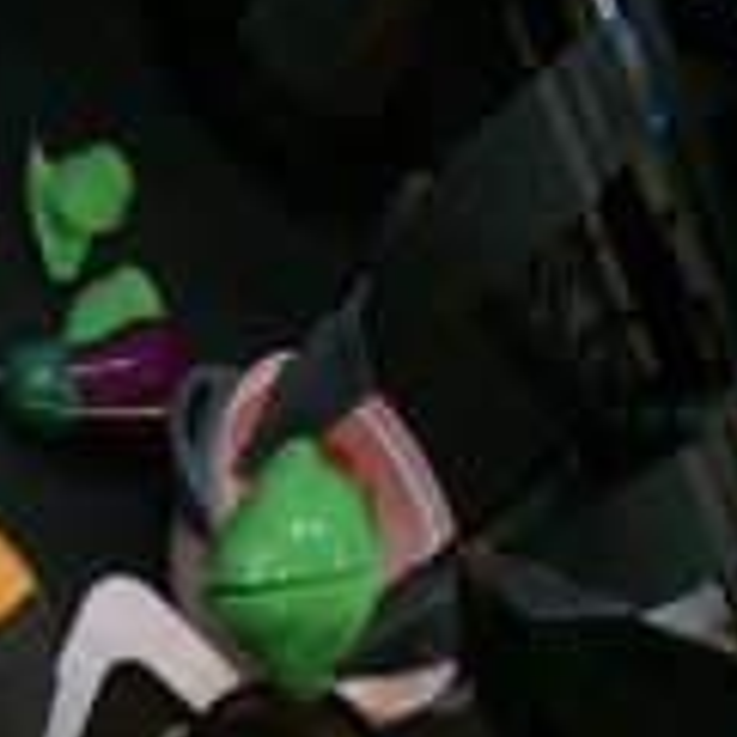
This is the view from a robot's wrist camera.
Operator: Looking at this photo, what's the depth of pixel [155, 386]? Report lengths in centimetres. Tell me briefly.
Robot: Estimated at 34.7 cm.
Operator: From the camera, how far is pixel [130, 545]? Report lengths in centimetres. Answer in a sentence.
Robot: Its depth is about 34.3 cm.
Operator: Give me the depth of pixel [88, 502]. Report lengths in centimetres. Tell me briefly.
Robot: 33.9 cm from the camera.
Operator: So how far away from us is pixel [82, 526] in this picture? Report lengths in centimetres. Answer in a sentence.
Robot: It's roughly 33.3 cm from the lens.
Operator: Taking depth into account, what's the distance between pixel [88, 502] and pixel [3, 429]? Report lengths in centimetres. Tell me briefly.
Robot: Looks like 3.6 cm.
